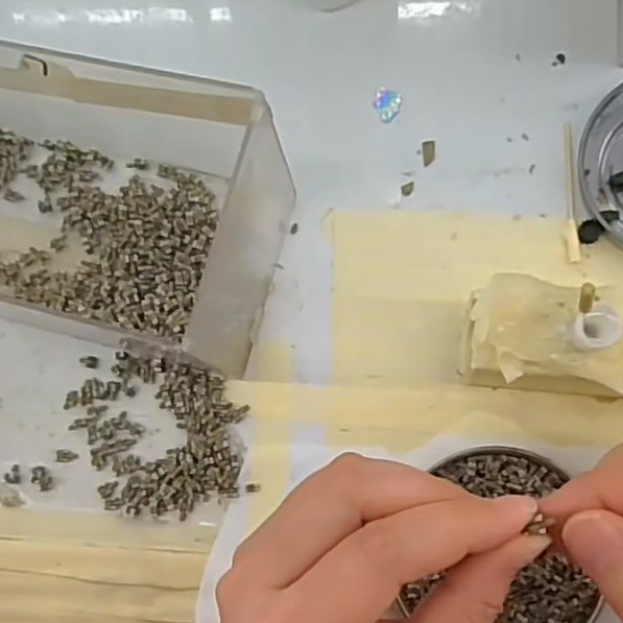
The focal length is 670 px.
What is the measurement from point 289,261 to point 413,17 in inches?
4.71

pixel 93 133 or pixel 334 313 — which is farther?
pixel 93 133

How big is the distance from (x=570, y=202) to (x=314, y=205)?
4.13 inches

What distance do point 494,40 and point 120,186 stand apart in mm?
172

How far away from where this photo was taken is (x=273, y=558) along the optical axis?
0.568 ft

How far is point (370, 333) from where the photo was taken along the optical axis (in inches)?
10.86

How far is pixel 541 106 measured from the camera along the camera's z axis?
0.949 ft

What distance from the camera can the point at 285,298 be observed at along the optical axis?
0.285 meters

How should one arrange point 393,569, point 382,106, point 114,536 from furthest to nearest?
point 382,106 > point 114,536 > point 393,569

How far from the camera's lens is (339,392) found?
0.271 meters

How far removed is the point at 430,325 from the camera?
27.2 cm

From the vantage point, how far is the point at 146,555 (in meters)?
0.261

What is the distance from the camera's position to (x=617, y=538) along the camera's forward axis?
0.159 m

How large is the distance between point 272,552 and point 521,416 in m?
0.125

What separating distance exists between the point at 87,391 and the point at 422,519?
0.175 metres

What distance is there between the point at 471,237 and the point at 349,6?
0.387 feet

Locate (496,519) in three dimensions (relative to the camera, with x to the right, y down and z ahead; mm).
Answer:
(49, 55, 168)

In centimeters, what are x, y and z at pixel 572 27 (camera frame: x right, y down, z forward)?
(11.0, -11.6, 29.6)

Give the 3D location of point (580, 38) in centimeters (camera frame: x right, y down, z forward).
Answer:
(11.3, -11.2, 29.4)

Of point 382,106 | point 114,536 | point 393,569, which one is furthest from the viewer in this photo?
point 382,106

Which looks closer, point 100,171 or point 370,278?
point 370,278

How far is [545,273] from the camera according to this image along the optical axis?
269 millimetres
